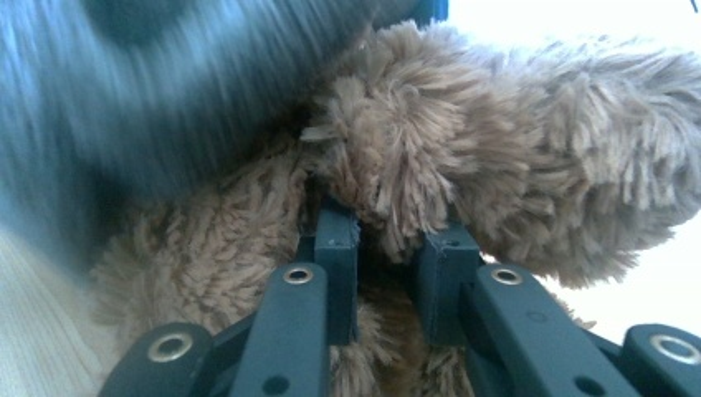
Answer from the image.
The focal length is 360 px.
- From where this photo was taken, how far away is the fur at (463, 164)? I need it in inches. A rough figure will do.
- Roughly 3 inches.
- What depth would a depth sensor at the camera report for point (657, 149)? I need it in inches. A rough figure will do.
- Roughly 3 inches.
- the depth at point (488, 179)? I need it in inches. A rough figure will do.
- Roughly 3 inches.
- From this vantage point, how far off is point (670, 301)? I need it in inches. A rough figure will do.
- Roughly 7 inches.
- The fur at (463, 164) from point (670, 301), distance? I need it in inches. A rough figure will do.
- Roughly 7 inches.
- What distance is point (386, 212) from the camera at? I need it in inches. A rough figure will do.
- Roughly 3 inches.
